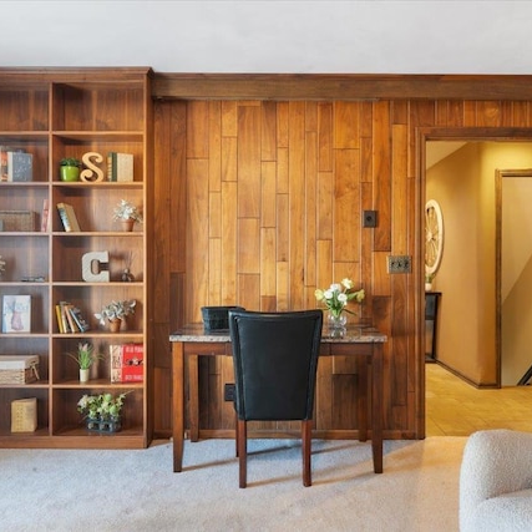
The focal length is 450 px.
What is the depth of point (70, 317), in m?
2.990
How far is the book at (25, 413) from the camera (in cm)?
299.4
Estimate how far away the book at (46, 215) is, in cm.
306.8
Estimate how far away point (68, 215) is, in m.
2.989
